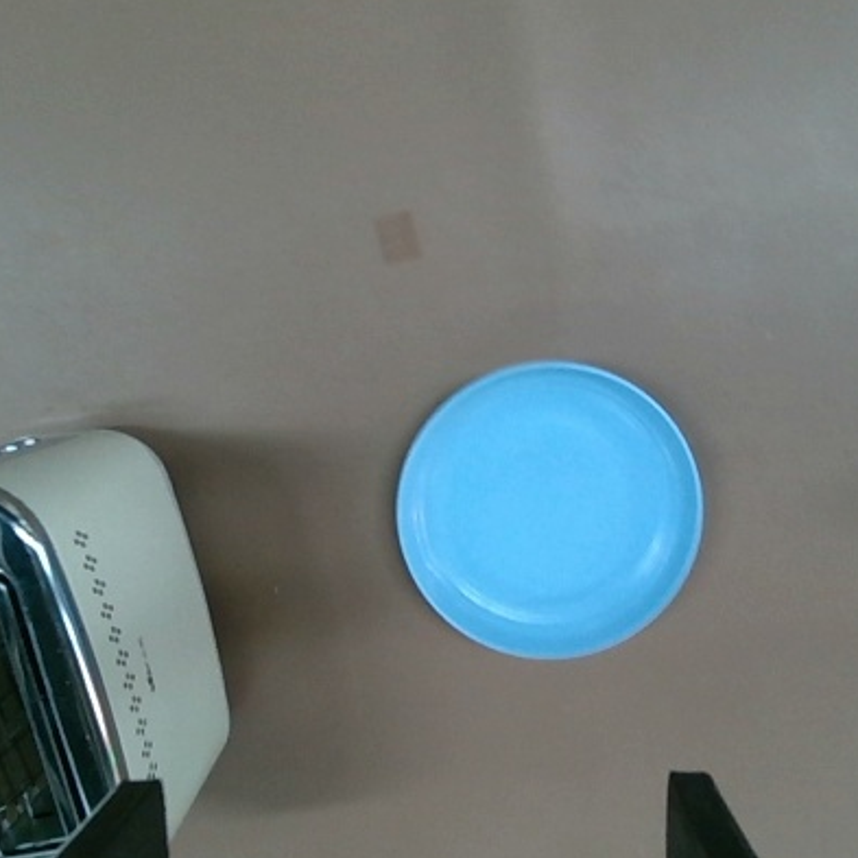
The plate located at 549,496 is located 41 cm from the end effector's fingertips.
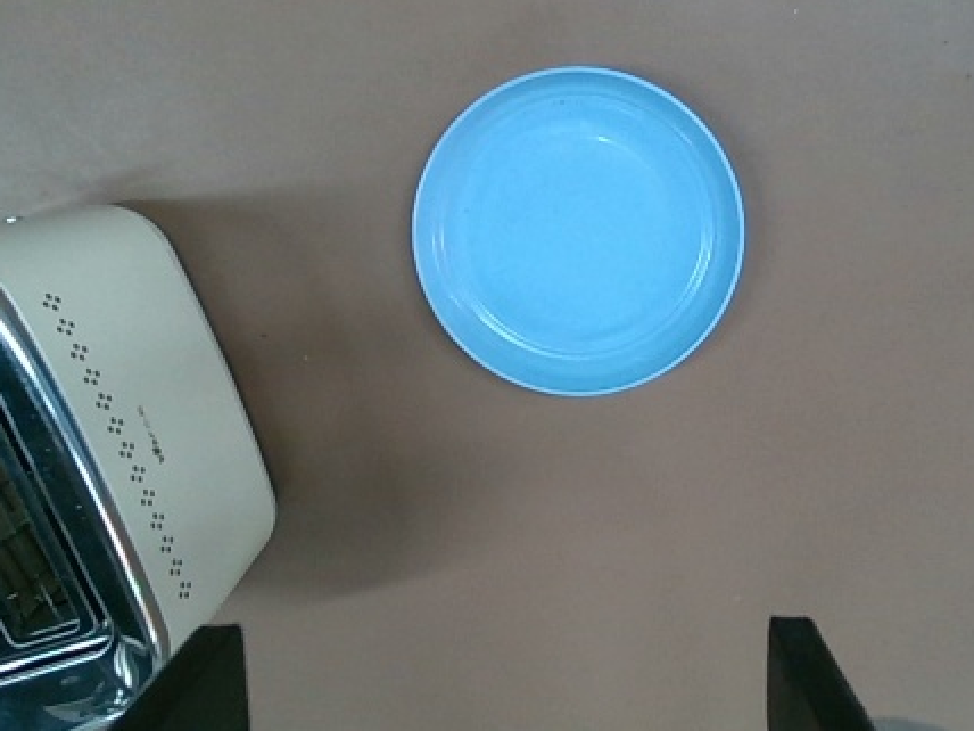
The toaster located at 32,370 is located 32 cm from the end effector's fingertips.
